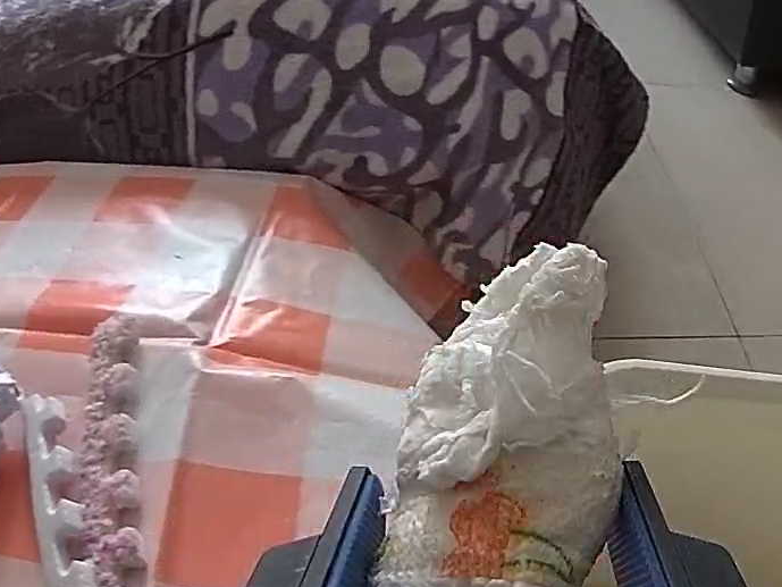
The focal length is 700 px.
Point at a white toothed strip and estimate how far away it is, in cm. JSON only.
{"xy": [56, 528], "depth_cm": 23.3}
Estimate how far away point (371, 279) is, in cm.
40.1
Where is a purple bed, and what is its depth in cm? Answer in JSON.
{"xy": [169, 18], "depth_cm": 43.9}
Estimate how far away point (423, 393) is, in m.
0.12
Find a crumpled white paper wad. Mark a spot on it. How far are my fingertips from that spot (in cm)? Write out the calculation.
Where the fingertips would meet: pixel (494, 498), depth: about 13.1 cm
Crumpled white paper wad: pixel (510, 428), depth: about 10.6 cm
Forward = object depth - fingertip depth = 10.6 - 13.1 = -2.5 cm
Right of the fingertips: about 0.2 cm
Down from the fingertips: about -1.8 cm
Distance = sqrt(forward^2 + right^2 + down^2) = sqrt((-2.5)^2 + 0.2^2 + (-1.8)^2) = 3.1 cm
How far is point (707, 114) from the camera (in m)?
1.11
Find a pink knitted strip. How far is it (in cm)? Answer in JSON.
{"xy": [112, 471], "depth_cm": 26.7}
